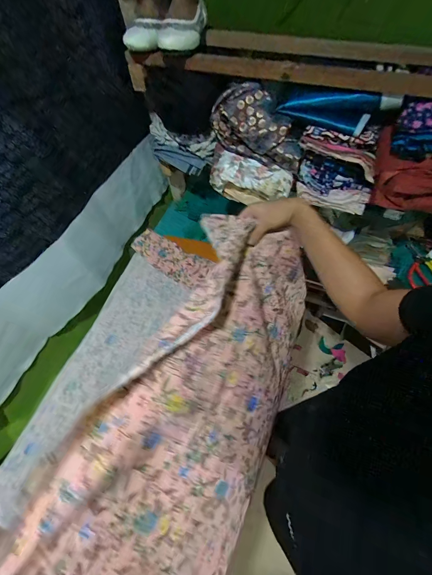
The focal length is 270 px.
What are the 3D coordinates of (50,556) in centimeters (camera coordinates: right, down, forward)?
(-17.1, 27.9, 28.4)

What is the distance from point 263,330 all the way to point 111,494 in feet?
0.993

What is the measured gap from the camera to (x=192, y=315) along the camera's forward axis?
0.377 metres

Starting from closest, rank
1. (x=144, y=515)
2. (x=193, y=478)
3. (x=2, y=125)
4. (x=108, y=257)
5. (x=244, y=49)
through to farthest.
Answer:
(x=144, y=515), (x=193, y=478), (x=2, y=125), (x=244, y=49), (x=108, y=257)

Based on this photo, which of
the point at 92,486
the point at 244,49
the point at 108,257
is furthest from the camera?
the point at 108,257

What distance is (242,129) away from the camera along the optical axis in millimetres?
622

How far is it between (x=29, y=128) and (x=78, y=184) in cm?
15.9

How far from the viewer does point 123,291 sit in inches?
30.30

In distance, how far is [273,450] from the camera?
74.1 centimetres

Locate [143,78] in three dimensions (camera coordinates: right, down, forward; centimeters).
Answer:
(-17.7, -50.8, 66.7)

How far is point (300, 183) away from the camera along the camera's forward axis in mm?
693

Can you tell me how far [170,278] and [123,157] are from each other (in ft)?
1.325

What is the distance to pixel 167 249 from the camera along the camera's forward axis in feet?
2.610

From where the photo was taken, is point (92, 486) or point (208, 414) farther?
point (208, 414)

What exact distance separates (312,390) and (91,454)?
115.5cm

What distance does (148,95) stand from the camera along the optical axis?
69.1 centimetres

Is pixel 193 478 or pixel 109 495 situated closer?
pixel 109 495

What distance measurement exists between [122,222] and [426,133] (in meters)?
0.835

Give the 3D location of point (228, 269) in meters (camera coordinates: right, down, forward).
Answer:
(0.017, -0.026, 0.391)

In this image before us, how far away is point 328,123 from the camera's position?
0.598 metres

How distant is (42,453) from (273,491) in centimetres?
54.2

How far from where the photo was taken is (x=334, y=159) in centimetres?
62.8

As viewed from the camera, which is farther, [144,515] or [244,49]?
[244,49]
